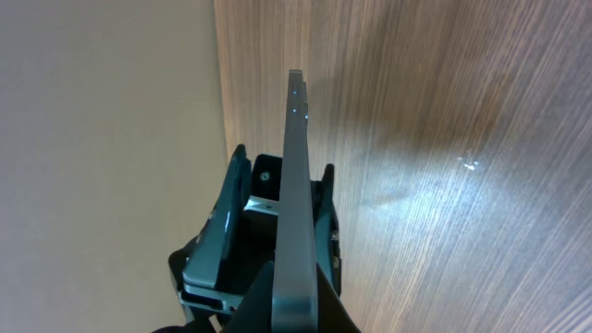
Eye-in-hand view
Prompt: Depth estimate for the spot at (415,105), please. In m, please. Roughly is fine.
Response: I'd say 0.31 m.

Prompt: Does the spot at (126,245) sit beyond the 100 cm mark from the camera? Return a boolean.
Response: False

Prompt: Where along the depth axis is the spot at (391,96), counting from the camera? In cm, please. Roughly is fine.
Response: About 32 cm from the camera.

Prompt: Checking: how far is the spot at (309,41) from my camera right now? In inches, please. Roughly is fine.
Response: Around 14 in.

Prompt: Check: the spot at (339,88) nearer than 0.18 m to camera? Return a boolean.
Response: False

